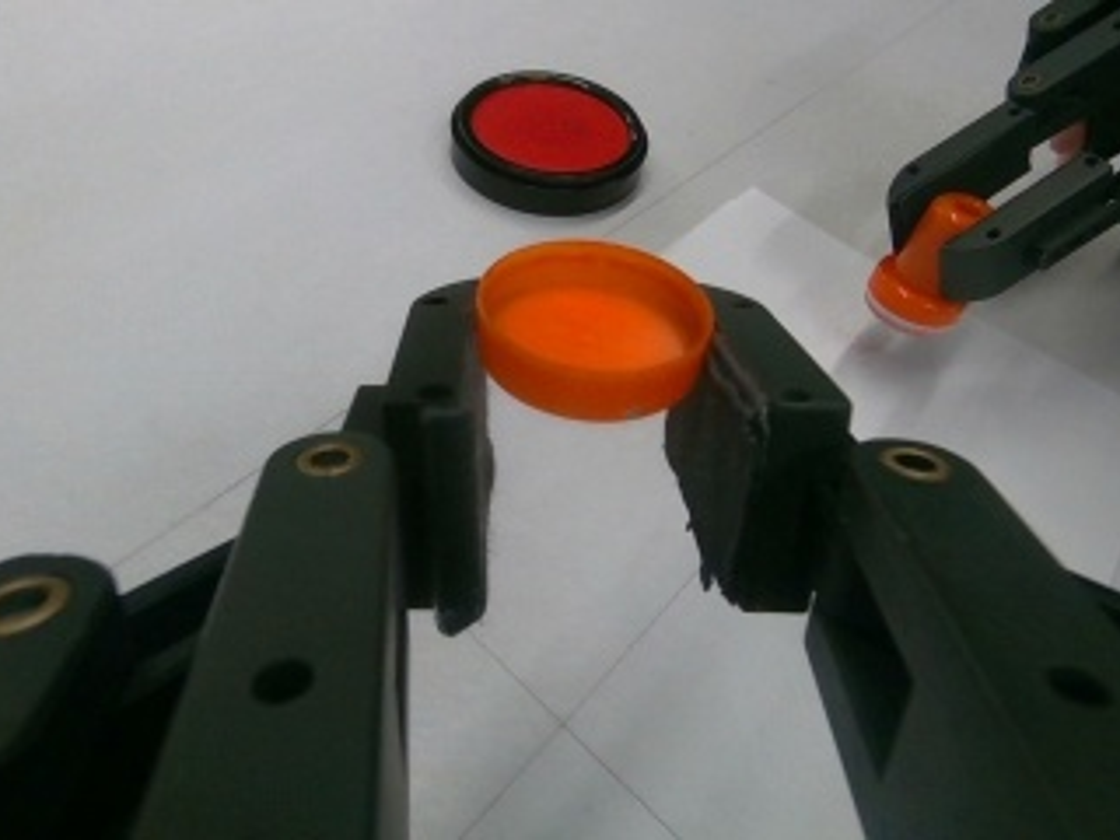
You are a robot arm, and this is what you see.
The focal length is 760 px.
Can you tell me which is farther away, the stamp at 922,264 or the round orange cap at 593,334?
the stamp
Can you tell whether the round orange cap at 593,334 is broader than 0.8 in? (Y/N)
Y
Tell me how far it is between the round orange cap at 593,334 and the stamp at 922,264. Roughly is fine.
approximately 5 in
